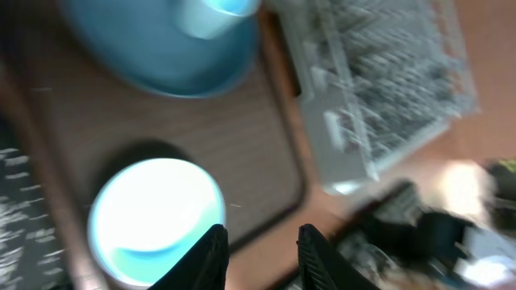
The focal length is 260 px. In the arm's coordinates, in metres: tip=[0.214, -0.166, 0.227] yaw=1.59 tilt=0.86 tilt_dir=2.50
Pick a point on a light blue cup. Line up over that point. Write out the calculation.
Light blue cup: pixel (158, 206)
Spot straight below the gripper: (132, 207)
Error right in the image: about 0.026 m
Error up in the image: about 0.001 m
Image right, in the arm's axes = (cos(yaw), sin(yaw)) = (cos(1.59), sin(1.59)) = (-0.019, 1.000)
Image up, in the arm's axes = (-sin(yaw), cos(yaw)) = (-1.000, -0.019)
Move = error right * image right + error up * image up = 0.026 * (-0.019, 1.000) + 0.001 * (-1.000, -0.019) = (-0.001, 0.026) m
New position = tip + move = (0.214, -0.166) + (-0.001, 0.026) = (0.213, -0.140) m
Length of the move = sqrt((-0.001)^2 + 0.026^2) = 0.026 m
Lined up before the move (within 0.02 m)? 0.026 >= 0.02, so no
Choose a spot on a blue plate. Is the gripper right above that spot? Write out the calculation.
Blue plate: pixel (176, 64)
Spot straight below the gripper: (132, 207)
Error right in the image: about 0.033 m
Error up in the image: about 0.172 m
Image right, in the arm's axes = (cos(yaw), sin(yaw)) = (cos(1.59), sin(1.59)) = (-0.019, 1.000)
Image up, in the arm's axes = (-sin(yaw), cos(yaw)) = (-1.000, -0.019)
Move = error right * image right + error up * image up = 0.033 * (-0.019, 1.000) + 0.172 * (-1.000, -0.019) = (-0.173, 0.030) m
New position = tip + move = (0.214, -0.166) + (-0.173, 0.030) = (0.041, -0.136) m
Length of the move = sqrt((-0.173)^2 + 0.030^2) = 0.176 m
Lined up (within 0.02 m)? 0.176 >= 0.02, so no
